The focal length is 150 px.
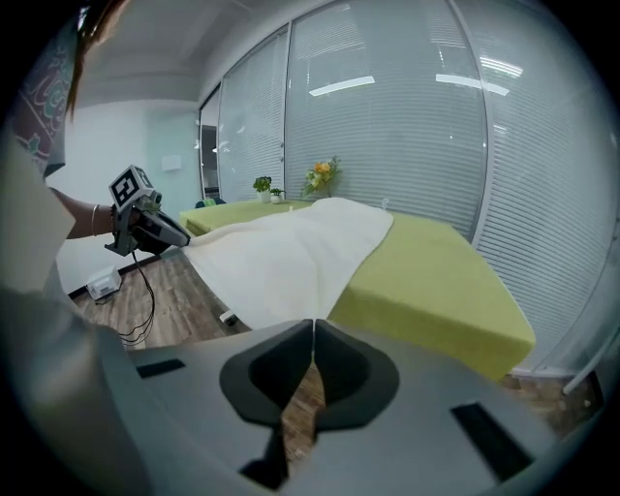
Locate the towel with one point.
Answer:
(292,253)

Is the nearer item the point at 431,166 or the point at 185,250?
the point at 185,250

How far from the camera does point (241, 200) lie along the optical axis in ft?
4.279

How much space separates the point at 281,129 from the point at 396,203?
85.4 cm

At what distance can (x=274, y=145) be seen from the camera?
871mm

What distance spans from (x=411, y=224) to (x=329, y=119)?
0.686 metres

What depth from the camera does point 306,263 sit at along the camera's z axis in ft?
0.565

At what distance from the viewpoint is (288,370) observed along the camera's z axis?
0.229 feet

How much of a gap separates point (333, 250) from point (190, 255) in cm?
26.4

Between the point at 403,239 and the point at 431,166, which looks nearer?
the point at 403,239

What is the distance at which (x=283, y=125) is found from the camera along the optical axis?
778mm

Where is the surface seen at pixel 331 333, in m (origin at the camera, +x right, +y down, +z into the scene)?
(0.011, 0.051, 0.078)

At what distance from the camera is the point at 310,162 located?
78.4 centimetres

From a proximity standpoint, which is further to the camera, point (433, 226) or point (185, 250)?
point (433, 226)

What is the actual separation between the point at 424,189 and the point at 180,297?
2041 mm

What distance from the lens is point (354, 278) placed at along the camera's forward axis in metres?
0.157

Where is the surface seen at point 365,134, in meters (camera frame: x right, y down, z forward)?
(0.252, -0.543, 0.571)

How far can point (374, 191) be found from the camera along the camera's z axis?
2.137ft
